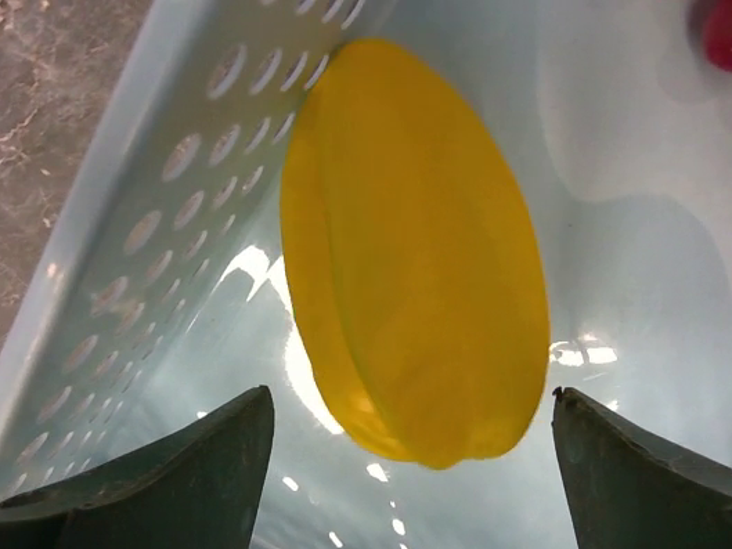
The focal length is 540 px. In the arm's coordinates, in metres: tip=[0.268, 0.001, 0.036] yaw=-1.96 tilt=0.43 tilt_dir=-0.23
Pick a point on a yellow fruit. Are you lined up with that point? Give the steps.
Yellow fruit: at (418, 262)
Where the gripper would land: (411, 394)
Offset right in the image ≈ 0.003 m
Offset up in the image ≈ 0.042 m
Image right, in the arm's axes = (cos(yaw), sin(yaw)) = (cos(-1.96), sin(-1.96)) = (-0.379, -0.925)
Image up, in the arm's axes = (-sin(yaw), cos(yaw)) = (0.925, -0.379)
Move = offset right * image right + offset up * image up = 0.003 * (-0.379, -0.925) + 0.042 * (0.925, -0.379) = (0.038, -0.019) m
Goal = tip + move = (0.268, 0.001) + (0.038, -0.019) = (0.306, -0.018) m
Distance to move = sqrt(0.038^2 + (-0.019)^2) = 0.042 m
Lined up (within 0.02 m)? 0.042 >= 0.02, so no
